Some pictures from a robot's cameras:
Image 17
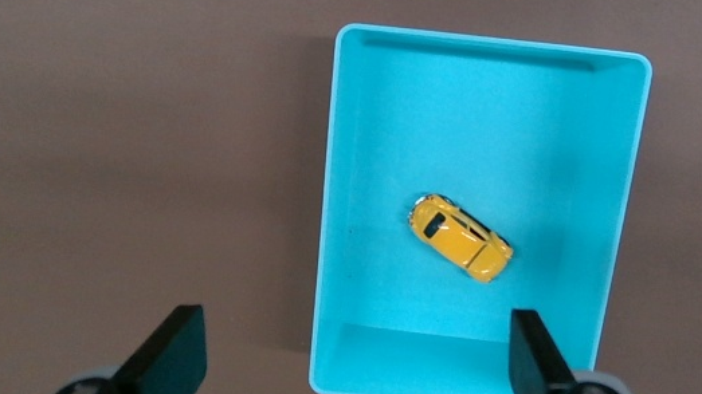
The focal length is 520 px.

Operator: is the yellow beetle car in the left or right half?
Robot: right
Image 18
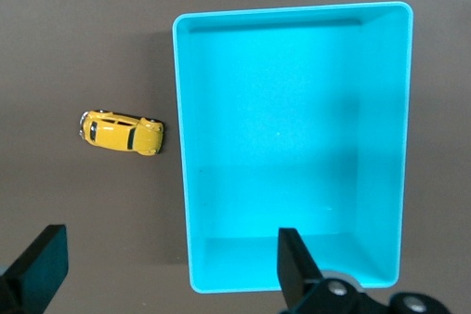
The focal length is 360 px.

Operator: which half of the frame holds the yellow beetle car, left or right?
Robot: left
